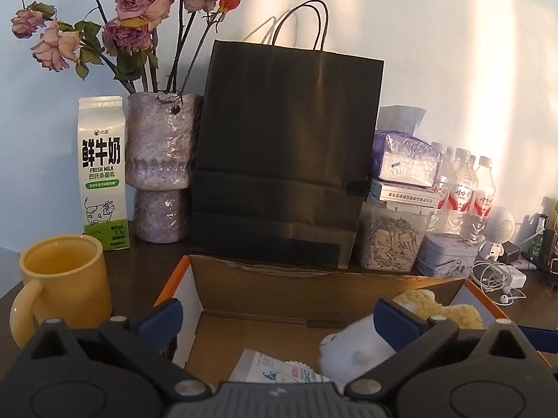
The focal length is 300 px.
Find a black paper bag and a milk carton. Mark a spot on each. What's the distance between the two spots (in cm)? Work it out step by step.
Black paper bag: pixel (288, 119), depth ≈ 40.8 cm
Milk carton: pixel (101, 117), depth ≈ 34.9 cm
Difference in the image plane ≈ 26.5 cm
Depth difference = 40.8 − 34.9 = 5.9 cm
Total distance = √(difference in the image plane² + depth difference²) = √(26.5² + 5.9²) = 27.1 cm
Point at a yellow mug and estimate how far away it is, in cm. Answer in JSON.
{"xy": [45, 293], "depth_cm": 20.1}
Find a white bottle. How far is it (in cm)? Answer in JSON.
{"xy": [464, 180], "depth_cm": 50.5}
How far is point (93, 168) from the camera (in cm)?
35.8
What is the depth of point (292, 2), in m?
0.431
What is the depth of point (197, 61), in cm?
45.7
